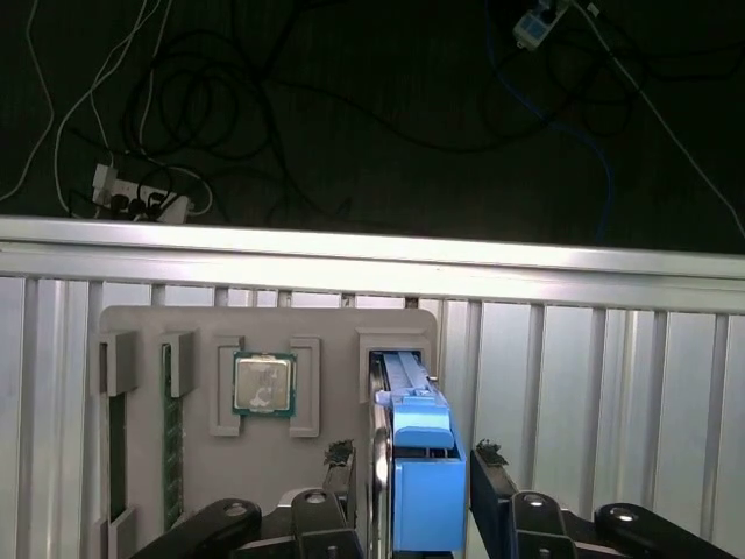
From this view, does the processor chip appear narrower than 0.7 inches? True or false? False
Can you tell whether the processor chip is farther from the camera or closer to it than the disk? Farther
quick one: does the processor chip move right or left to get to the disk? Right
